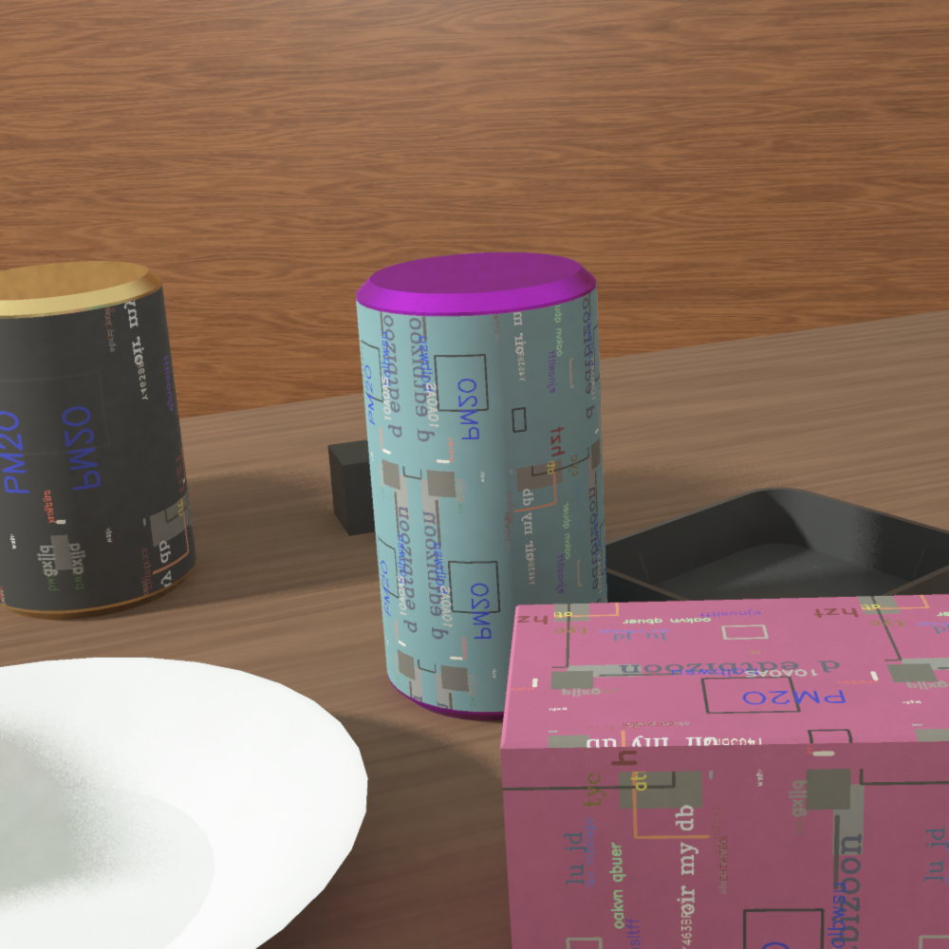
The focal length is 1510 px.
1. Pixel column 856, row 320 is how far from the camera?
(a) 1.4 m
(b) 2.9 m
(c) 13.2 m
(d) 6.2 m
b
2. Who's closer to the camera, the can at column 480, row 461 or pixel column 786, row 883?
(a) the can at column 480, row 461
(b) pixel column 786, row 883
b
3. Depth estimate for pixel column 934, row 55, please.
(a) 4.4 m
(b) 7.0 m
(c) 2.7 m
c
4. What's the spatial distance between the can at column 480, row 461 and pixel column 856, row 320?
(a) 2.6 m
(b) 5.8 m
a
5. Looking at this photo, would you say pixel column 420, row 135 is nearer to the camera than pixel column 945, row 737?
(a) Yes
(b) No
b
